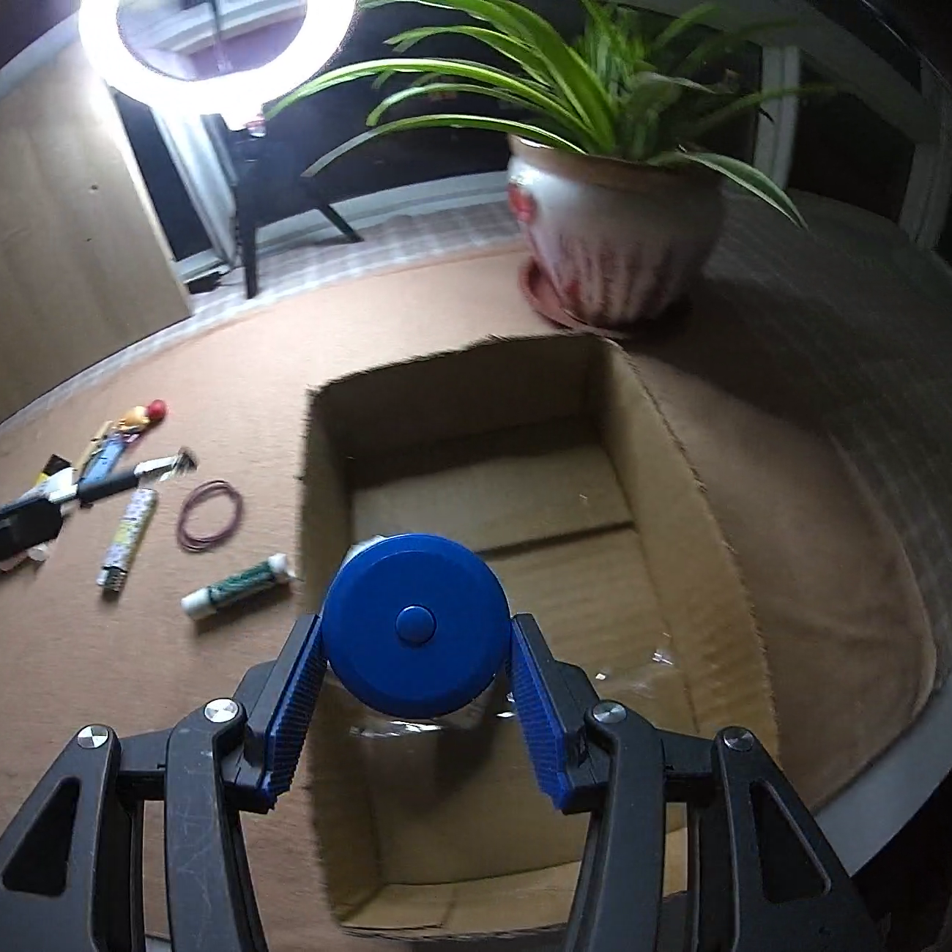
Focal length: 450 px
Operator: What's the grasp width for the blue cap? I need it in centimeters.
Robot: 4.9 centimeters
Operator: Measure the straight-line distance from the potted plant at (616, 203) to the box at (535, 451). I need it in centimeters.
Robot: 16.3 centimeters
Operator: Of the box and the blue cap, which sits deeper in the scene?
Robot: the box
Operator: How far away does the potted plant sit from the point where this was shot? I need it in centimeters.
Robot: 20.1 centimeters
